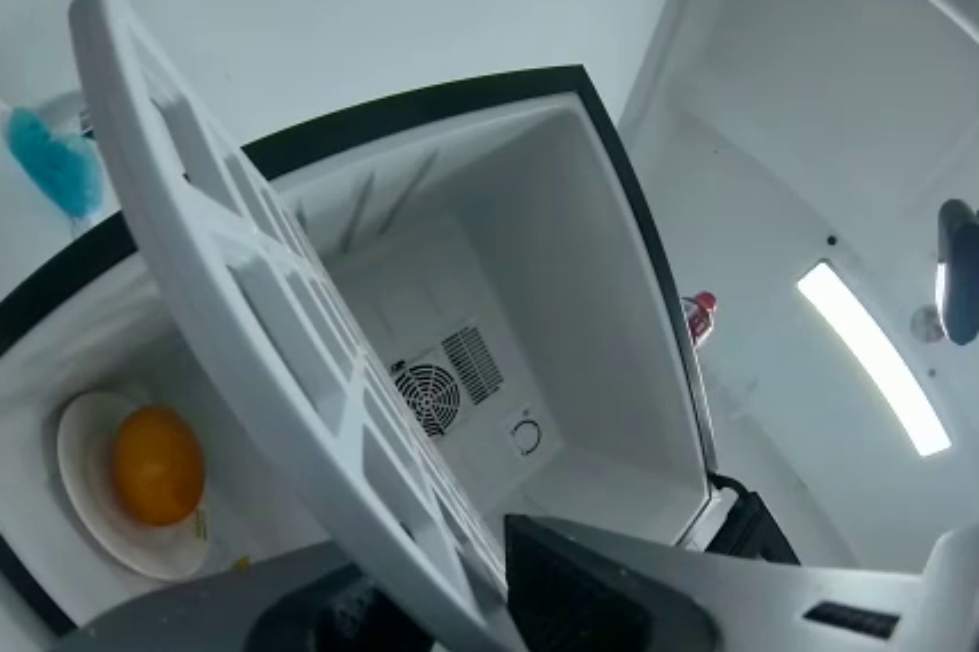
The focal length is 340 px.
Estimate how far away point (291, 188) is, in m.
0.132
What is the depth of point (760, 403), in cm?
216.6
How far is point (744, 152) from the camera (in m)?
1.481
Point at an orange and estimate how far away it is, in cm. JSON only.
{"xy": [156, 465], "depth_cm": 16.9}
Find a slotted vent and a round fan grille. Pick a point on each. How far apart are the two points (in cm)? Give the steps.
Slotted vent: pixel (467, 351), depth ≈ 39.6 cm
Round fan grille: pixel (431, 392), depth ≈ 36.9 cm
Difference in the image plane ≈ 5.9 cm
Depth difference = 39.6 − 36.9 = 2.7 cm
Straight-line distance = √(difference in the image plane² + depth difference²) = √(5.9² + 2.7²) = 6.5 cm
